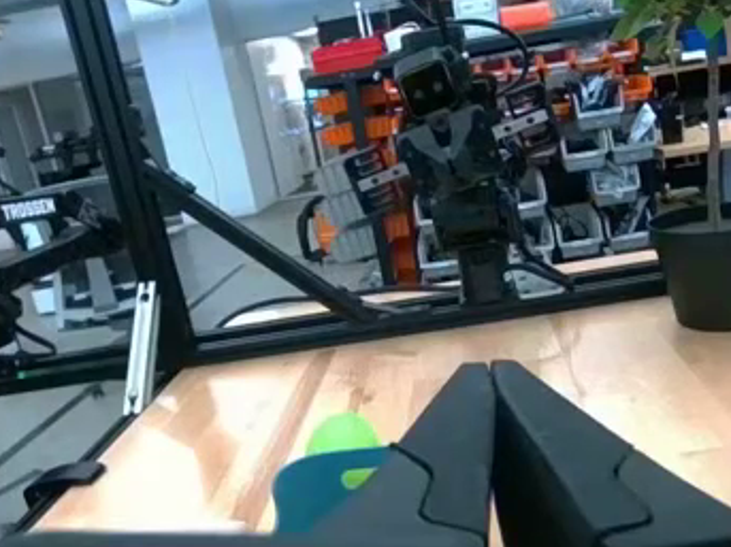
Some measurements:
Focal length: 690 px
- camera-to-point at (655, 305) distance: 68.4 cm
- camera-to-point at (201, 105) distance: 497.1 cm
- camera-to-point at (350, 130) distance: 253.5 cm
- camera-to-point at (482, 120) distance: 56.4 cm
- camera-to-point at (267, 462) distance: 53.7 cm
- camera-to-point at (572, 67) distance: 202.6 cm
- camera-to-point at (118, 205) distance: 75.3 cm
